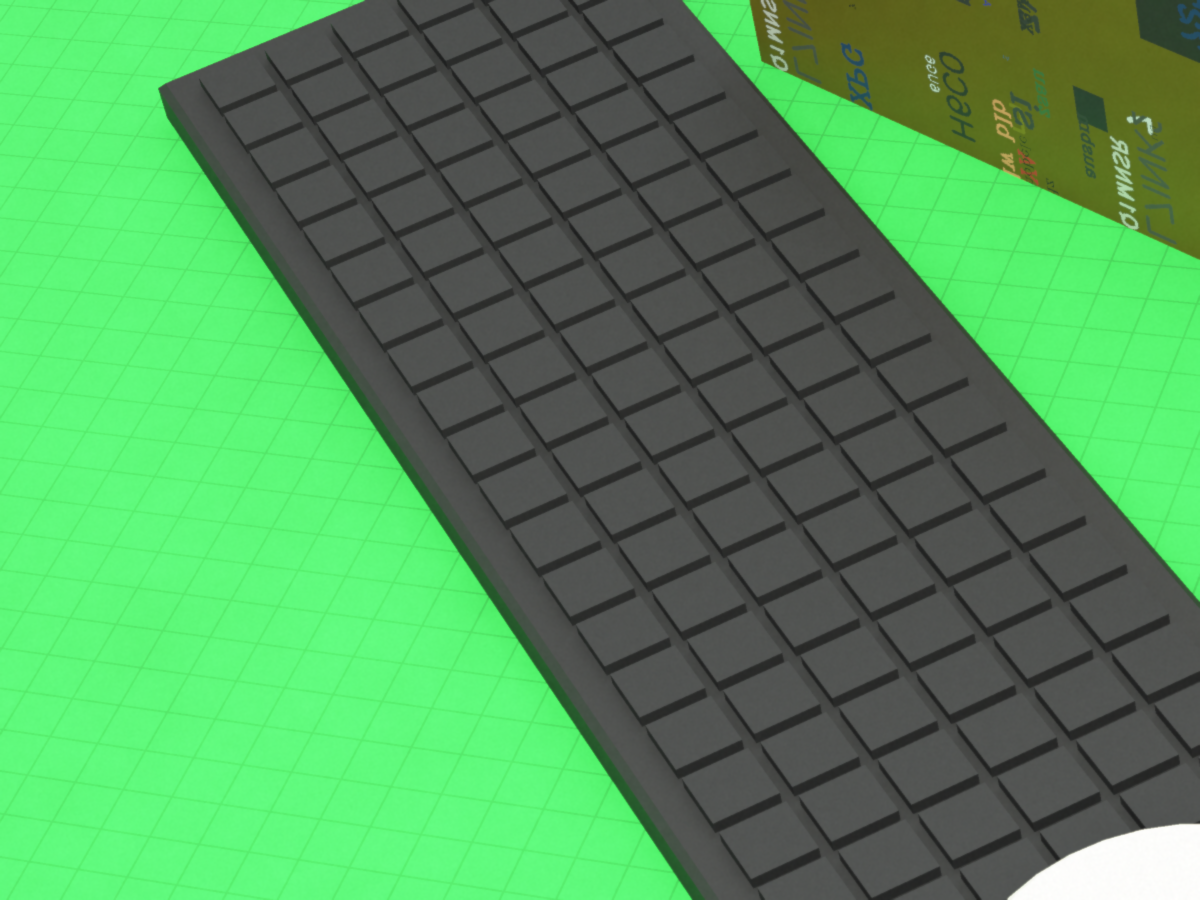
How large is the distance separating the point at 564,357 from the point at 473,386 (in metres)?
0.024

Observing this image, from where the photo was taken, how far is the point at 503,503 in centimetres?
109.1

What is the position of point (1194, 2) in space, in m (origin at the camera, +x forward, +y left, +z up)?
(1.076, -0.136, 0.102)

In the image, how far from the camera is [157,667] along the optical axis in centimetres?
109.6

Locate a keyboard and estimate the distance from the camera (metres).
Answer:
[711, 448], 1.092 metres

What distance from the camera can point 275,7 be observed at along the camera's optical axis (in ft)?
4.209

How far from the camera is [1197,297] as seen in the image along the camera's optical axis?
112.6 centimetres

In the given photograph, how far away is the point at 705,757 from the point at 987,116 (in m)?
0.220

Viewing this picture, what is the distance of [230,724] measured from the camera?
3.535 feet

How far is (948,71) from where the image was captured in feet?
3.821

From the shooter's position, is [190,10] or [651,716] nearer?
[651,716]

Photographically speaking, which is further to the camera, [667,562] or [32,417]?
[32,417]

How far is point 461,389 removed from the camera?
112.4cm

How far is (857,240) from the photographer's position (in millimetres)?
1143

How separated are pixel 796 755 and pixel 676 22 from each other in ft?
0.897

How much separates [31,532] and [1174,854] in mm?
388

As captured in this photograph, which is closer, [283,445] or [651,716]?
[651,716]

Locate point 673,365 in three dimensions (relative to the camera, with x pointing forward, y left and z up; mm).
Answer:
(1121, -17, 20)
